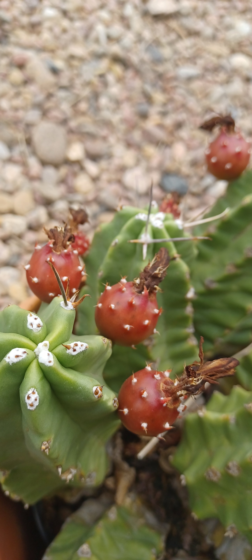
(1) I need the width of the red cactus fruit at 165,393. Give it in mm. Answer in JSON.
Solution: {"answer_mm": 17}
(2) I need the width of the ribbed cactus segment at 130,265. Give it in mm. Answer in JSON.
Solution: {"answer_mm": 49}
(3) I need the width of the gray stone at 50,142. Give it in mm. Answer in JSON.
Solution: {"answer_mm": 29}
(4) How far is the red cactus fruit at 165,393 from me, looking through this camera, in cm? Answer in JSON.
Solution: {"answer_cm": 16.6}
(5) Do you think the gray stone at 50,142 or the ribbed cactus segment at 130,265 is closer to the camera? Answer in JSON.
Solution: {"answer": "ribbed cactus segment"}
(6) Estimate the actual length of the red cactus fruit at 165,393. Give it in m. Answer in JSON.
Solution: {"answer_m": 0.039}
